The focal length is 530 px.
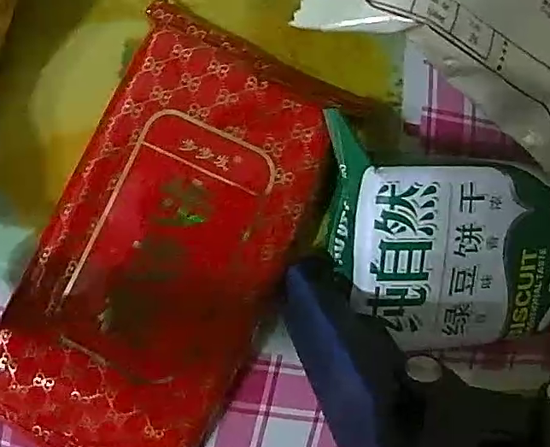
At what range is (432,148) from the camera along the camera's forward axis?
0.139m

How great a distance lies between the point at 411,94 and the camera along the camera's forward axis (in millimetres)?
138

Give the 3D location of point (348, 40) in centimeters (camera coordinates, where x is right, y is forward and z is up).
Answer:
(2.2, 13.6, 4.8)

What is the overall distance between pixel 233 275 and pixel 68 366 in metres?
0.043

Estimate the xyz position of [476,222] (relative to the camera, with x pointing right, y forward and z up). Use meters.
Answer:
(0.043, 0.106, -0.001)

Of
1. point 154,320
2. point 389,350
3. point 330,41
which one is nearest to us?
point 389,350

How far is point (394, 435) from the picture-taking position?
0.247 feet

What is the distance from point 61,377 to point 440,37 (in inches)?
4.23

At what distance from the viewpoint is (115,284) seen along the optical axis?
0.113 metres

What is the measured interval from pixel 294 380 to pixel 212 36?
8.8cm

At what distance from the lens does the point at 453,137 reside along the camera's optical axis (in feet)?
0.458

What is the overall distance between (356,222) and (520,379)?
82mm

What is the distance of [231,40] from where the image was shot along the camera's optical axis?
0.126 m

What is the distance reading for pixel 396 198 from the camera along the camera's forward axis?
0.106 meters

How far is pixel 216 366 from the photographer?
116 millimetres

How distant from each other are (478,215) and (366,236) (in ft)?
0.081

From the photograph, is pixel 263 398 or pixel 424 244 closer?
pixel 424 244

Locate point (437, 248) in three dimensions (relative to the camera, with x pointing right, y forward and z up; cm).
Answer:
(3.4, 10.6, -0.6)

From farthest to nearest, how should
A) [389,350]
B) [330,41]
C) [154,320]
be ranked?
[330,41]
[154,320]
[389,350]

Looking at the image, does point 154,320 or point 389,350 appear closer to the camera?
point 389,350

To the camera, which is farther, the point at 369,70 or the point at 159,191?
the point at 369,70

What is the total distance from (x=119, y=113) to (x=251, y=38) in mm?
42

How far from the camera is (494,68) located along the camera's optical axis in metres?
0.094
